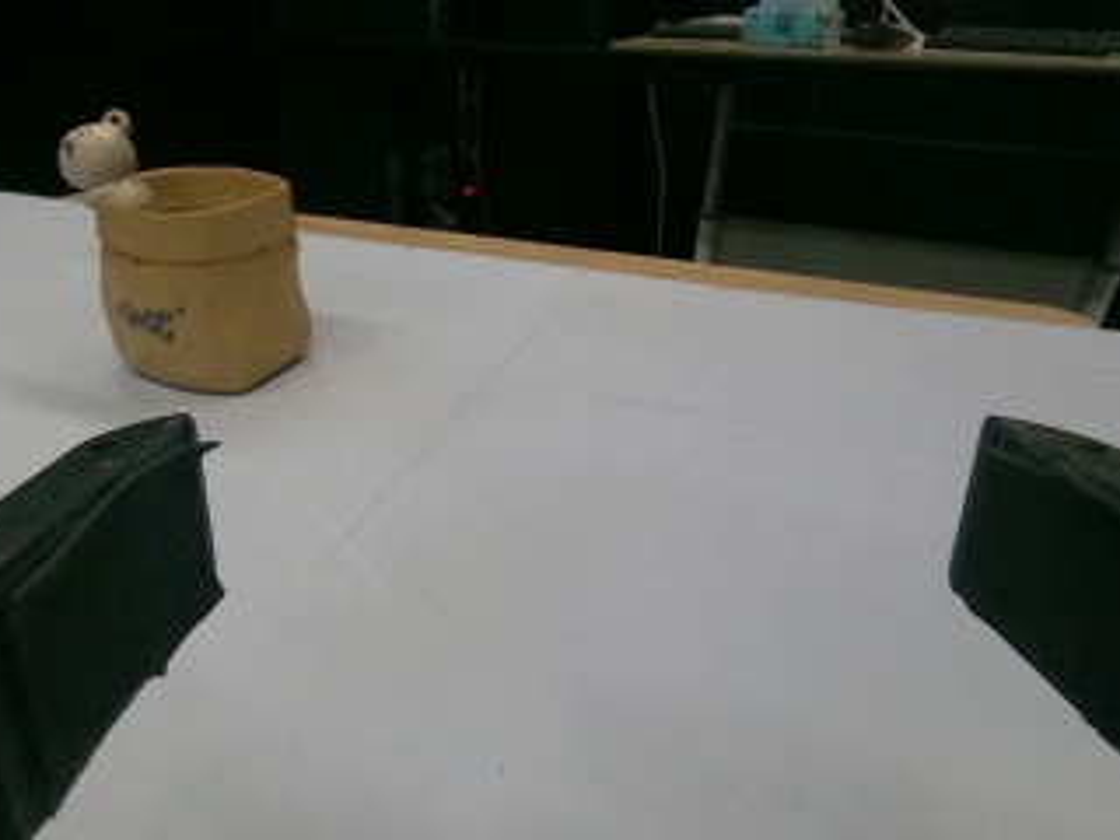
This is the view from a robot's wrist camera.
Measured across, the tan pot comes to 3 inches.
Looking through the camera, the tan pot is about 11 inches away.
